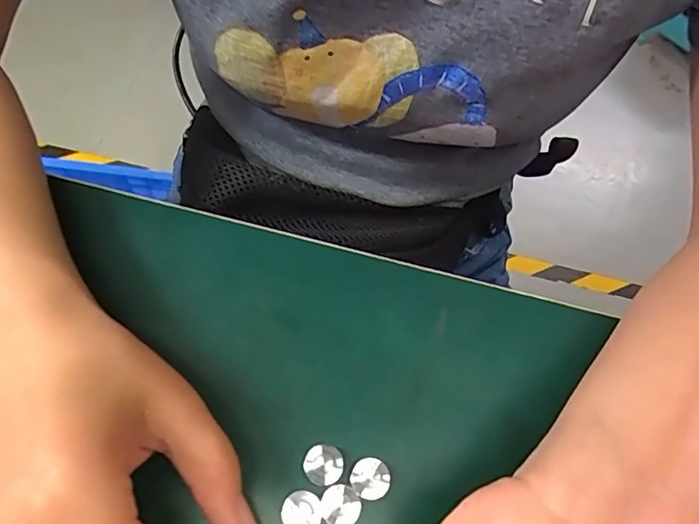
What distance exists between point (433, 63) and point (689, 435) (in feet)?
0.58

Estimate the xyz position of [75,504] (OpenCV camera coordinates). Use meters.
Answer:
(-0.076, 0.067, 0.148)

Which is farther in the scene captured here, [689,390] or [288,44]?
[288,44]

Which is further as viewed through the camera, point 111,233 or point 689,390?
point 111,233

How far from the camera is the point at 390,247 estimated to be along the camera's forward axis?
36.8 centimetres

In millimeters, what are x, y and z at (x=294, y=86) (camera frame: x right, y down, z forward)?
(-28, -89, 269)

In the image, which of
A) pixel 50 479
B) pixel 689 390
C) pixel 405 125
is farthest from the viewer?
pixel 405 125

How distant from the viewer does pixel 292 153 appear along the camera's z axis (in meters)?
0.35

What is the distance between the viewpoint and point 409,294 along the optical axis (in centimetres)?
25.3

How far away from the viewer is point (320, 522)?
0.20m

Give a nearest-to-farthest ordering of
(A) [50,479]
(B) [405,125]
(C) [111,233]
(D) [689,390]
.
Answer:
(A) [50,479], (D) [689,390], (C) [111,233], (B) [405,125]

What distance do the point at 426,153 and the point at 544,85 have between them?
0.10 metres

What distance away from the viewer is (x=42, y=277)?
0.20 m

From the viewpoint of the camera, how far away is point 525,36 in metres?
0.22

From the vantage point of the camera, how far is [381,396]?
232 millimetres

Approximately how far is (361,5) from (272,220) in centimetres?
15.3

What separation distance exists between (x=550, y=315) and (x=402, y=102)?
0.12 meters

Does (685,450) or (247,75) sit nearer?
(685,450)

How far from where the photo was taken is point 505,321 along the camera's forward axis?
0.24 metres

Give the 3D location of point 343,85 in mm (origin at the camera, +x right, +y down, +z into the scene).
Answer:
(-3, -87, 262)

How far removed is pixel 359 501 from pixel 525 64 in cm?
19.7

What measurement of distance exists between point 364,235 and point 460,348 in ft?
0.47

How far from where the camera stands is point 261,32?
0.791 feet
